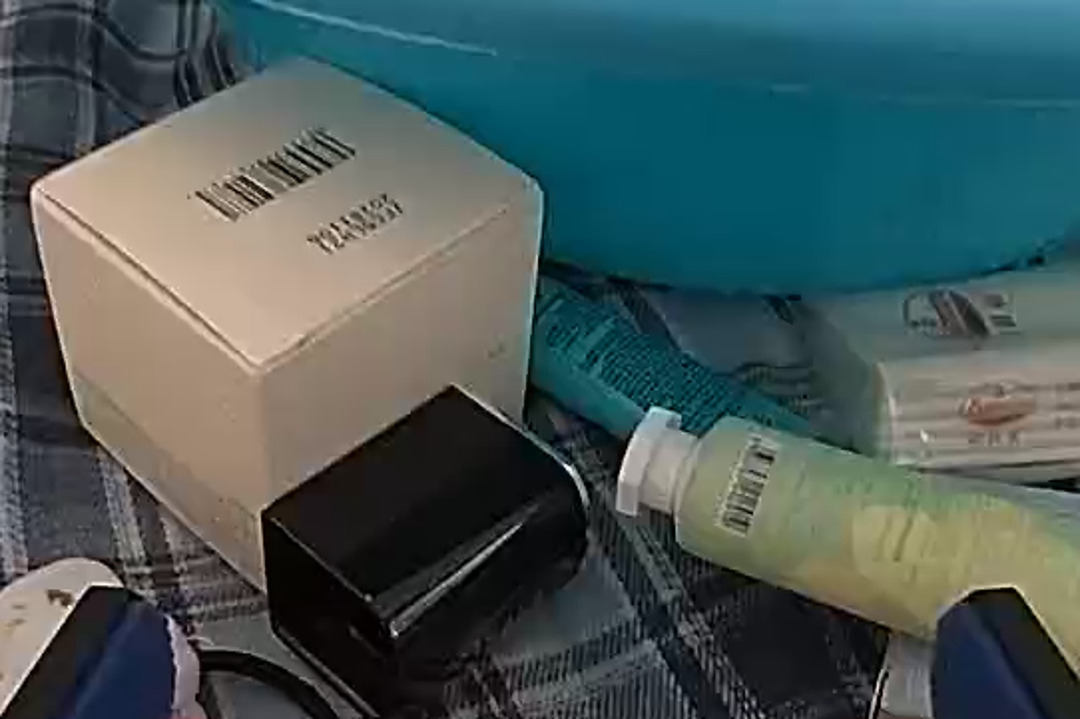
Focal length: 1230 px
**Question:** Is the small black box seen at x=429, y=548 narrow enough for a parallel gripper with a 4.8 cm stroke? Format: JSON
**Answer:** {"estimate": true}

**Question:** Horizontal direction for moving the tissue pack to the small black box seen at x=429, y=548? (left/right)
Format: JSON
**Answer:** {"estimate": "left"}

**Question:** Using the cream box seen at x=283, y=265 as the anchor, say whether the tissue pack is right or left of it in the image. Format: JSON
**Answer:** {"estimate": "right"}

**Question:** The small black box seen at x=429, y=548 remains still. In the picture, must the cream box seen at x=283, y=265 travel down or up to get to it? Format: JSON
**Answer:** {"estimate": "down"}

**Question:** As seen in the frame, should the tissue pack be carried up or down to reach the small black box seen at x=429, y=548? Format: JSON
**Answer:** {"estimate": "down"}

